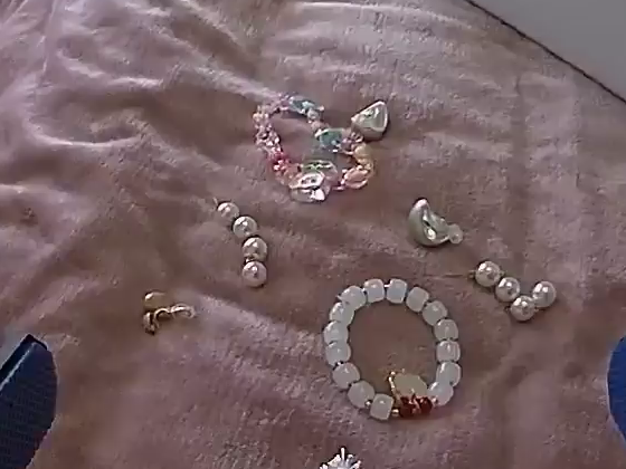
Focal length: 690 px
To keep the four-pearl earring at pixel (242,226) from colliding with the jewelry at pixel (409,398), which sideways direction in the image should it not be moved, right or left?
right
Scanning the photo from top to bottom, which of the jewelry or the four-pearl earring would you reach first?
the four-pearl earring
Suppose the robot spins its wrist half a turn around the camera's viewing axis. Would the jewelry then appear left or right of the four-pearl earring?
left
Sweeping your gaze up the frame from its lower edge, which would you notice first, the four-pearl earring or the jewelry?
the jewelry
